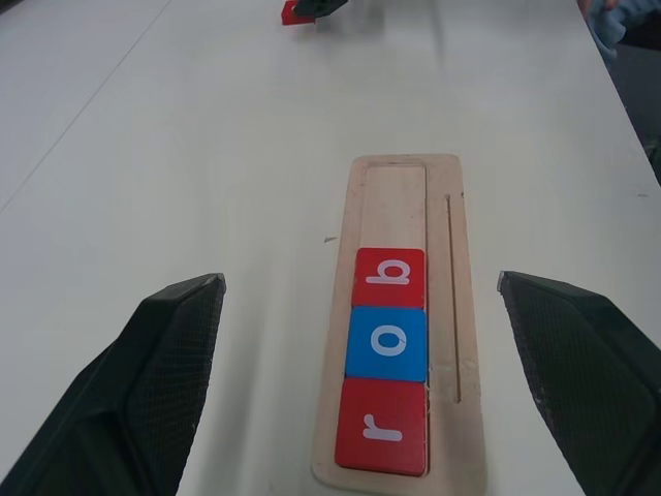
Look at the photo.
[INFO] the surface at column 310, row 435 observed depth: 15.2cm
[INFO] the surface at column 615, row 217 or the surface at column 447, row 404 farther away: The surface at column 615, row 217
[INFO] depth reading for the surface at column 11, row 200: 26.5cm
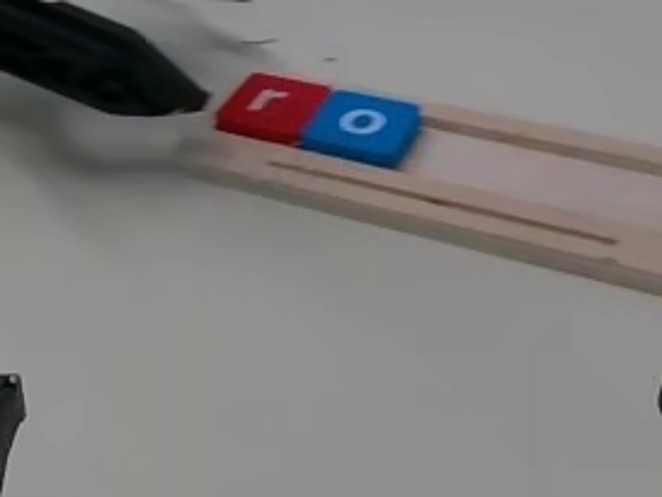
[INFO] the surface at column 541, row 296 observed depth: 26.2cm
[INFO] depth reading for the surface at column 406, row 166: 30.3cm
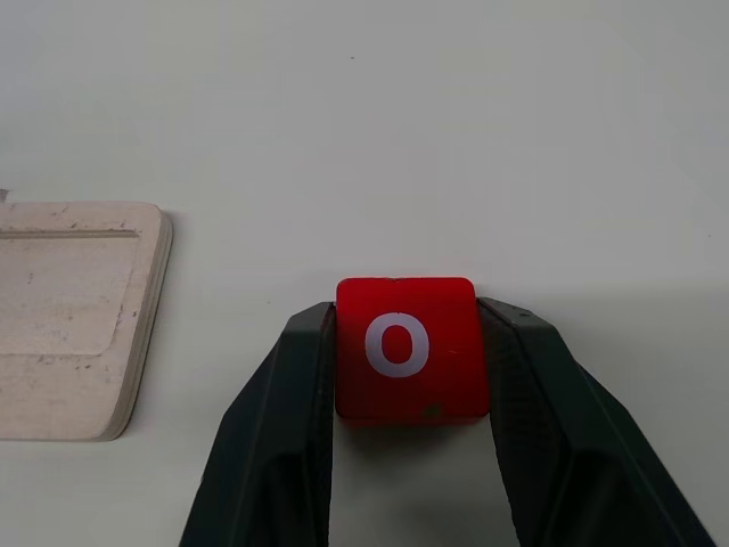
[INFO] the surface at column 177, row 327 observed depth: 11.3cm
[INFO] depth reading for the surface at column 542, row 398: 6.4cm
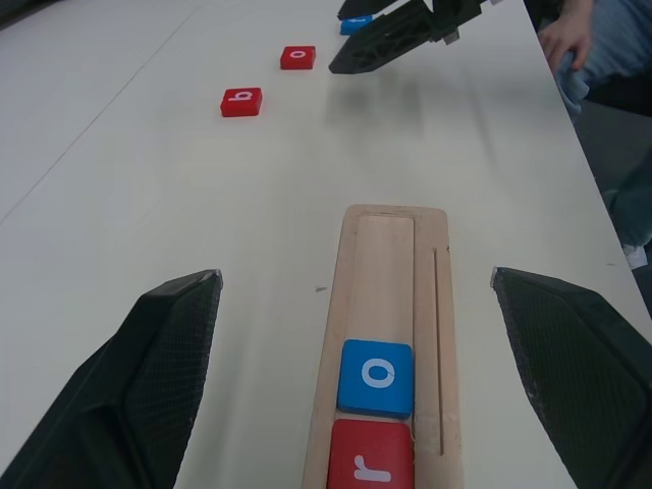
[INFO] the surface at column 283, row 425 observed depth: 16.9cm
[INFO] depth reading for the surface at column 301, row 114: 32.4cm
